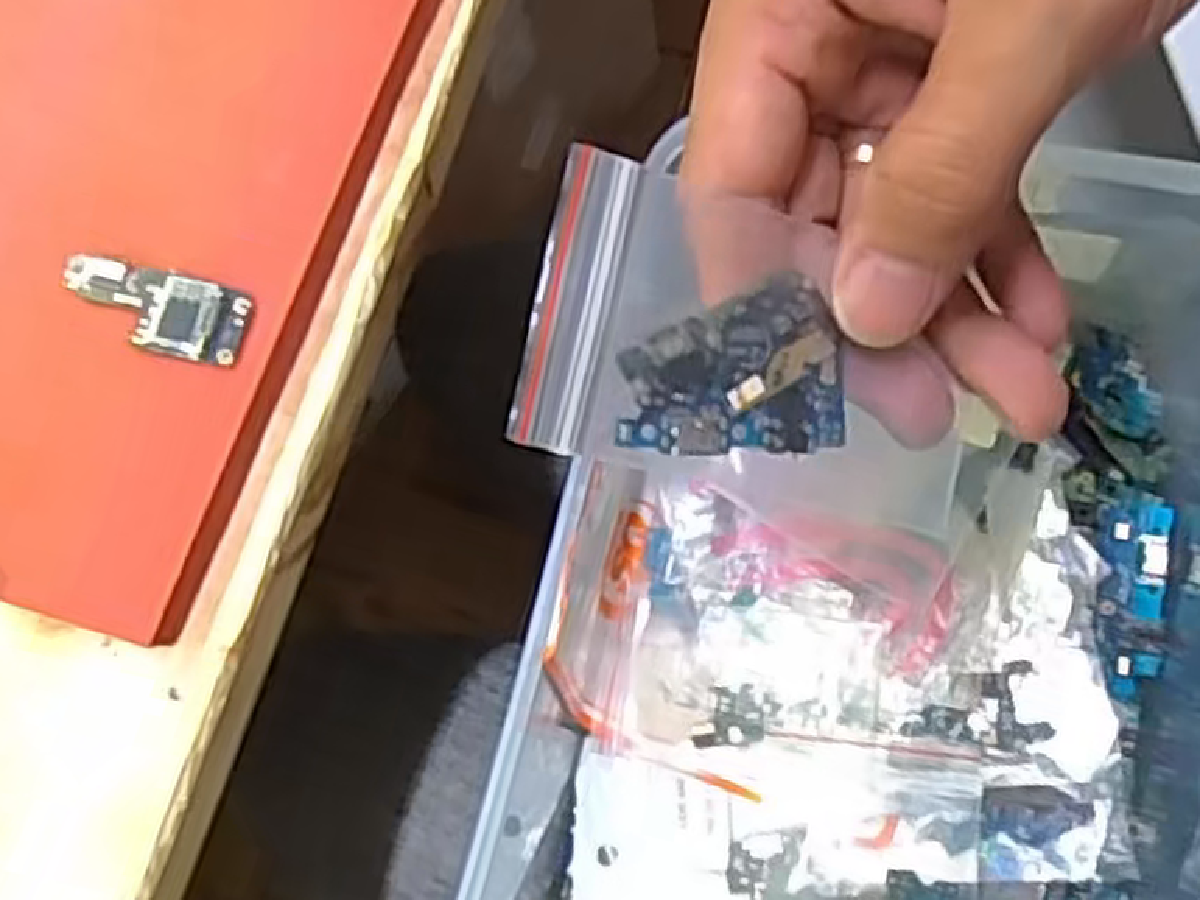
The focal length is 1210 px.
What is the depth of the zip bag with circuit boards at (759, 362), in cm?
21.1
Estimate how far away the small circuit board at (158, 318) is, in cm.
25.1
